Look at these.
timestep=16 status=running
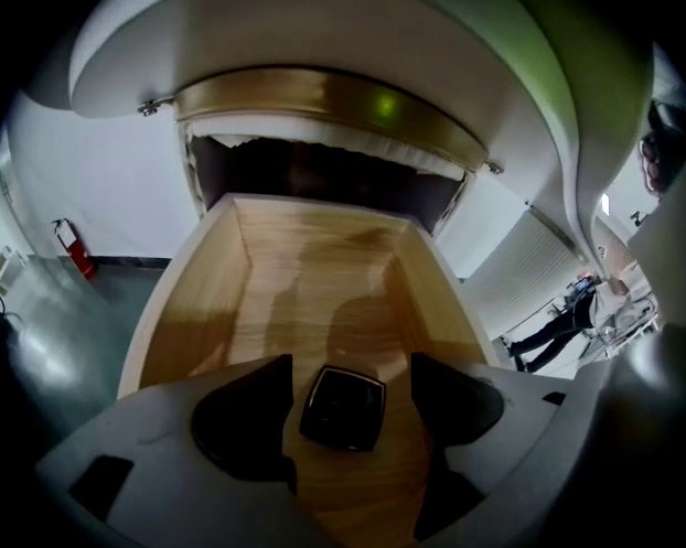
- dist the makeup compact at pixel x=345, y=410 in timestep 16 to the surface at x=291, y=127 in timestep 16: 20.7 centimeters
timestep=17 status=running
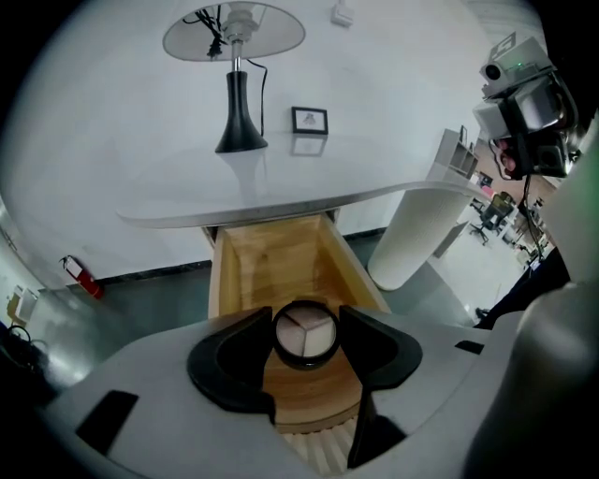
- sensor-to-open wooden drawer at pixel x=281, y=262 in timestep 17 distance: 32.1 centimeters
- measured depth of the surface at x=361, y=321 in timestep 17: 6.8 centimeters
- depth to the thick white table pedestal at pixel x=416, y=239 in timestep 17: 51.6 centimeters
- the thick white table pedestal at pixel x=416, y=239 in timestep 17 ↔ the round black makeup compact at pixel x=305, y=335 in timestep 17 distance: 65.6 centimeters
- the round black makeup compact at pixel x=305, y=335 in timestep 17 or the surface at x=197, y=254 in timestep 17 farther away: the surface at x=197, y=254 in timestep 17
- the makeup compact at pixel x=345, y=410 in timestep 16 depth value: 12.0 centimeters
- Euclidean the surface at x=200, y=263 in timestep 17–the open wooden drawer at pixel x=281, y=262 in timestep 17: 82.1 centimeters
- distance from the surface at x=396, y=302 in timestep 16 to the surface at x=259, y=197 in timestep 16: 20.2 centimeters
